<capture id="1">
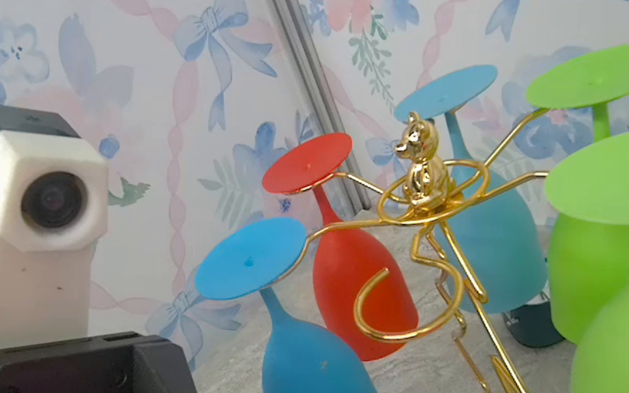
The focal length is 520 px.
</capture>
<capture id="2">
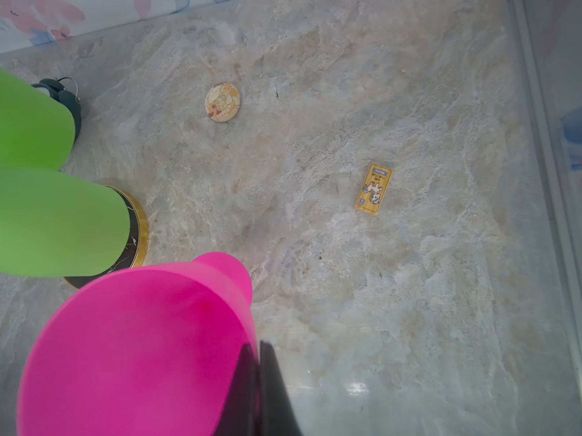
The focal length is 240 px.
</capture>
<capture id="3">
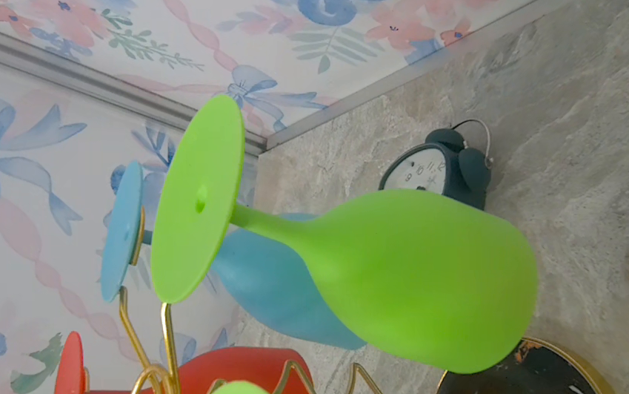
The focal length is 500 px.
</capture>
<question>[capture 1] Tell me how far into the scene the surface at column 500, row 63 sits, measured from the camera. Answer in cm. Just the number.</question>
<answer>71.8</answer>
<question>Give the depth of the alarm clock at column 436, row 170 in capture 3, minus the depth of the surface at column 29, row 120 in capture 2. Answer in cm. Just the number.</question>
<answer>26.5</answer>
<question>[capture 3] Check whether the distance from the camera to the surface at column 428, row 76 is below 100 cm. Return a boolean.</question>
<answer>True</answer>
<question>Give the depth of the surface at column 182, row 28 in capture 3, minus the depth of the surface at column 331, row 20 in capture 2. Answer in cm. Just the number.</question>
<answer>24.2</answer>
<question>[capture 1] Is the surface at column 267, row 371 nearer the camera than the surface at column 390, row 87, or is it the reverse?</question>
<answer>surface at column 267, row 371</answer>
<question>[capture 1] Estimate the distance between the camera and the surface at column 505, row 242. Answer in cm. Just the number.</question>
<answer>41.0</answer>
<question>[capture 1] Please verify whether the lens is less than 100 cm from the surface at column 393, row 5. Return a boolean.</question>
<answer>True</answer>
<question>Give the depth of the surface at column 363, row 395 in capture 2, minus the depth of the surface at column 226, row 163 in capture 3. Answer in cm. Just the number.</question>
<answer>14.8</answer>
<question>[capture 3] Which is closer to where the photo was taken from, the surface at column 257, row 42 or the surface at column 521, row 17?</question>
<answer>surface at column 521, row 17</answer>
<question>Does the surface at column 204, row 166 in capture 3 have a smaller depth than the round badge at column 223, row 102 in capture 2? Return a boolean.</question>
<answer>True</answer>
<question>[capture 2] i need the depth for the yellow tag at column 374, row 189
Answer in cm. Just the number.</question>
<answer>33.6</answer>
